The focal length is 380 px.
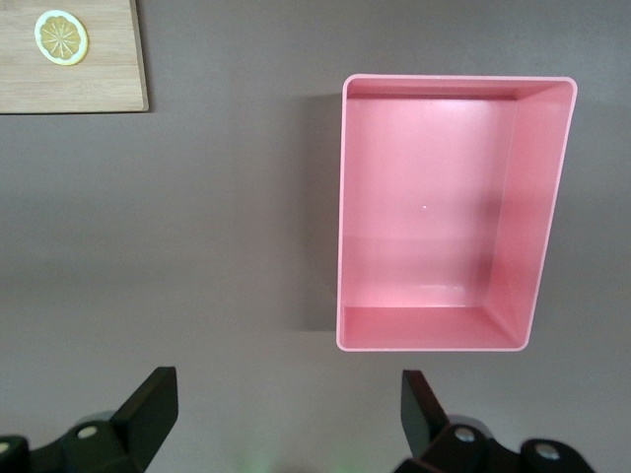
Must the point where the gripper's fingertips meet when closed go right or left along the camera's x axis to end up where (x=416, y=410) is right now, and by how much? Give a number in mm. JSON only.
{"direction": "right", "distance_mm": 43}

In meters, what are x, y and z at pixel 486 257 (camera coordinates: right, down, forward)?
(0.243, 0.028, 0.548)

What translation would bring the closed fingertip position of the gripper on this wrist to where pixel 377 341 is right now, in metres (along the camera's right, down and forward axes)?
(0.086, 0.072, 0.321)

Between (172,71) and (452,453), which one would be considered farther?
(172,71)

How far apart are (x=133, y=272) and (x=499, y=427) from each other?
2.090 ft

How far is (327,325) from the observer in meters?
0.578

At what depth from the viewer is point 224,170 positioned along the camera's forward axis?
1.672ft

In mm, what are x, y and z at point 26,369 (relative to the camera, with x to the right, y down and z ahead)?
(-461, 207, 597)

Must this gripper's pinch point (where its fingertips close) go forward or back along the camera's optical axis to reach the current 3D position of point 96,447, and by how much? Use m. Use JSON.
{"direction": "back", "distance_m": 0.066}

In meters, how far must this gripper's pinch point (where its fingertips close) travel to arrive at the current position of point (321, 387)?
0.482

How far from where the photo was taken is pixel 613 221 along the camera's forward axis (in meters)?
0.531

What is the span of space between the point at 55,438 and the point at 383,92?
2.468 ft

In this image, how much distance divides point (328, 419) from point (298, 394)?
2.77 inches

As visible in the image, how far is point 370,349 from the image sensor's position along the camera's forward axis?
1.547 ft

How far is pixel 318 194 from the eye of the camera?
520 mm

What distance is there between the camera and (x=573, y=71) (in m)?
0.475

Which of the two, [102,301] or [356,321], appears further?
[102,301]

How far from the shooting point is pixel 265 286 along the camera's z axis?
558 mm

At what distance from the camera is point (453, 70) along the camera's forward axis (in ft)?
1.559

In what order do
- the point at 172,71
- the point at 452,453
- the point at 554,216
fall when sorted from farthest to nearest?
1. the point at 554,216
2. the point at 172,71
3. the point at 452,453

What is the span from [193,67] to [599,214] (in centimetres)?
58.0

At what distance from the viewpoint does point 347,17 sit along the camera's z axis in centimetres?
45.7

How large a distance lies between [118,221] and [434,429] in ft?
1.727

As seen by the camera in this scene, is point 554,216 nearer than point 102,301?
Yes

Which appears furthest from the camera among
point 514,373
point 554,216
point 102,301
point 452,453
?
point 514,373

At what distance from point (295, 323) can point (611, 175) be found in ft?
1.599

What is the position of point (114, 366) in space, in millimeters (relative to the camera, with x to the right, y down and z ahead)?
(-320, 202, 596)
